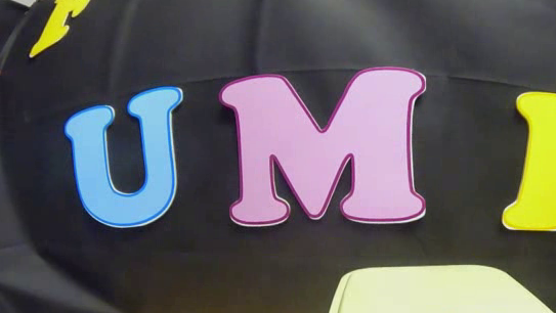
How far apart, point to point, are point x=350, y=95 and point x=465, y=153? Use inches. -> Around 8.5 in.
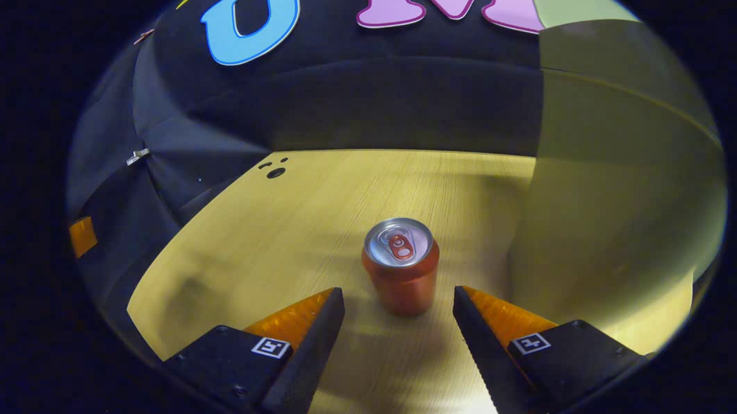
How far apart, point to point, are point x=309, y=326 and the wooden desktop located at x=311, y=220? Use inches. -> Around 11.2 in.
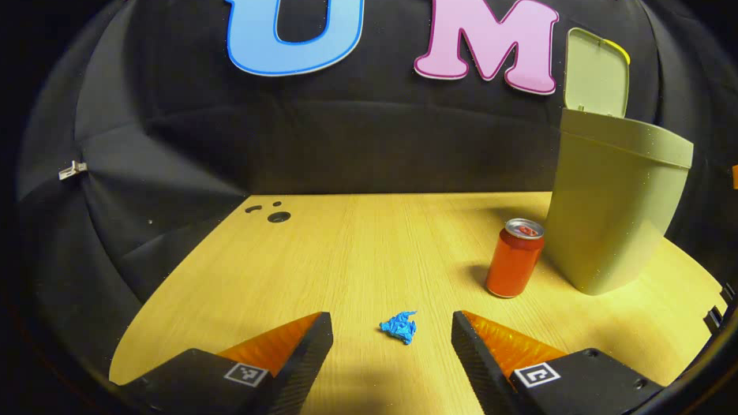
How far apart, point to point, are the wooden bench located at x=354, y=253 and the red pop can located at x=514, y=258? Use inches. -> Around 10.1 in.
